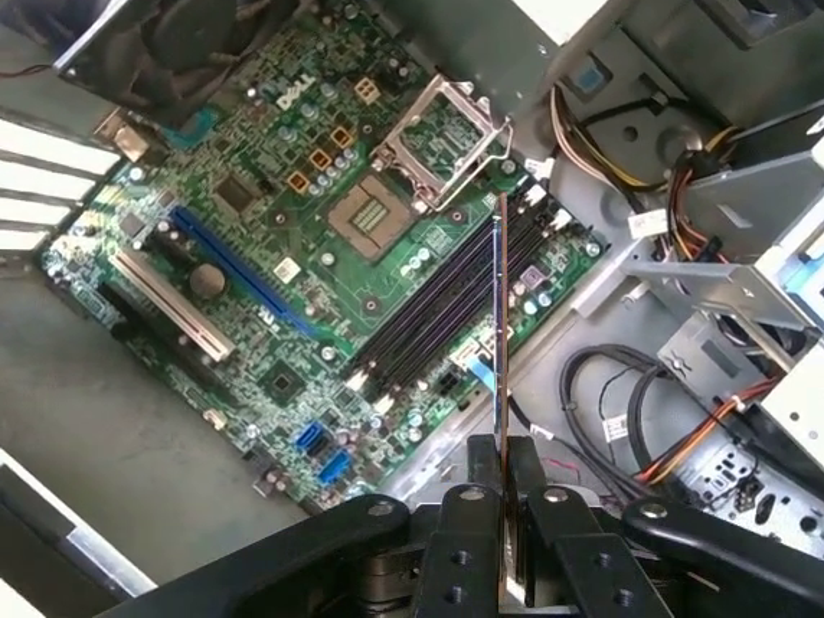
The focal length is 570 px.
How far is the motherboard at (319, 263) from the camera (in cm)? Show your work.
Physical size ≈ 24.9 cm
Edge pixels: (185, 398), (481, 103)
Size in the image = √((481 - 185)² + (398 - 103)²) = 418 px
Distance from the camera = focal length · physical size / size in the image = 570 · 24.9 / 418 = 34.0 cm
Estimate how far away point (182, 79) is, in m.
0.26
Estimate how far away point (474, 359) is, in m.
0.33
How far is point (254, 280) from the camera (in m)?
0.34
